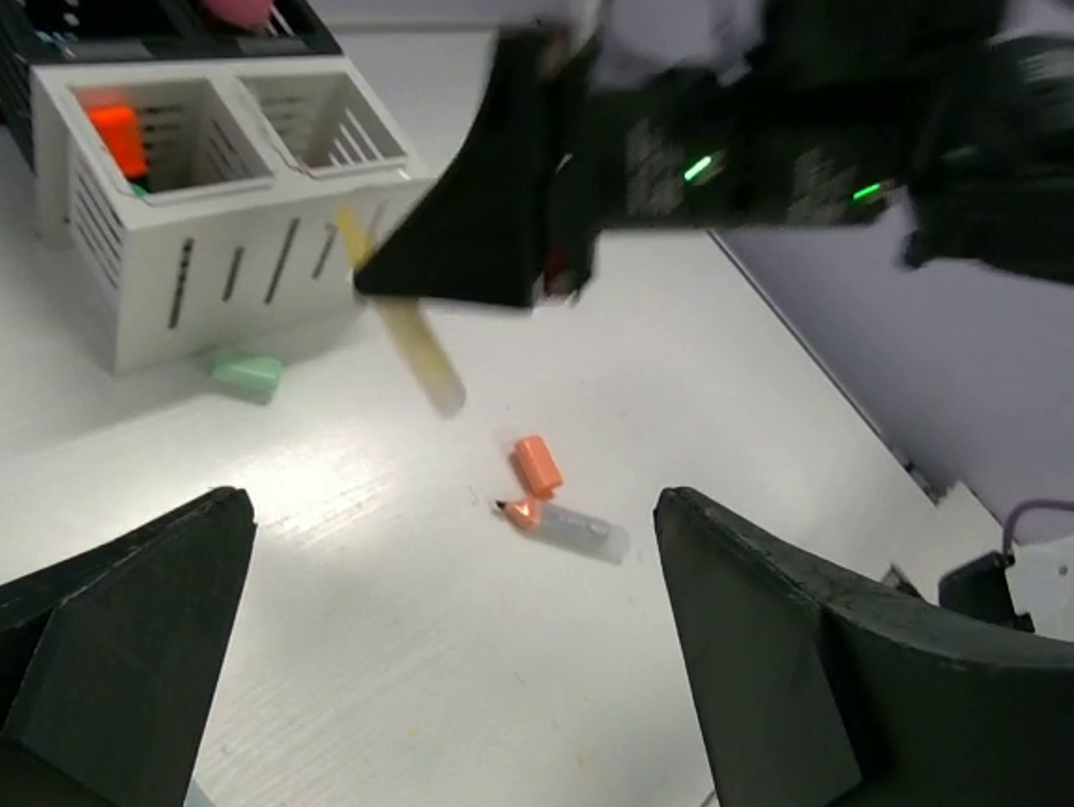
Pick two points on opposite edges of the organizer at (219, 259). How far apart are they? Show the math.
Real size ≈ 16.4 cm
Edge pixels: (227, 60), (237, 342)
Apparent size = sqrt((237 - 227)^2 + (342 - 60)^2) = 282 px
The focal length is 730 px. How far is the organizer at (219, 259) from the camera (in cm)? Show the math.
Depth = focal length * real size / apparent size = 730 * 16.4 / 282 = 42.5 cm
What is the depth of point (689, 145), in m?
0.252
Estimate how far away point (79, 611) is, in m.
0.087
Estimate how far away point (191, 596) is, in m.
0.120
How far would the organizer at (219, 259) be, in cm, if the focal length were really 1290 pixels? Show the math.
Depth = focal length * real size / apparent size = 1290 * 16.4 / 282 = 75.0 cm
